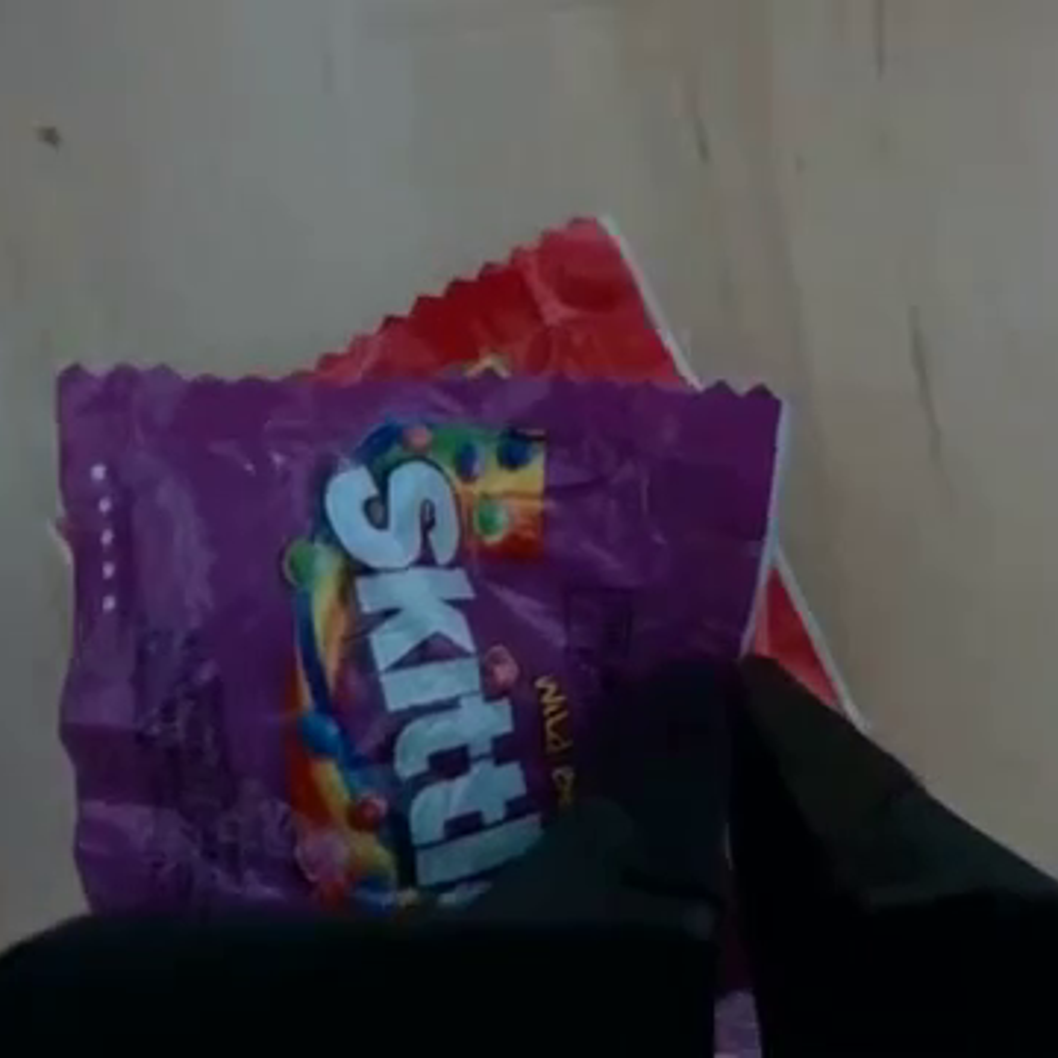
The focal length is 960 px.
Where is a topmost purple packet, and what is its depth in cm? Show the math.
Location: (392, 559)
Edge pixels: (74, 639), (745, 639)
Size in pixels = 745 - 74 = 671 px
Actual size ≈ 6.6 cm
Depth = focal length × actual size / size in pixels = 960 × 6.6 / 671 = 9.4 cm
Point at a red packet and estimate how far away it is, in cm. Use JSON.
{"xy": [553, 312], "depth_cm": 10.7}
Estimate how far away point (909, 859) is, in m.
0.062
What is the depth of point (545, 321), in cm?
10.7
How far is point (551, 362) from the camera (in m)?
0.105
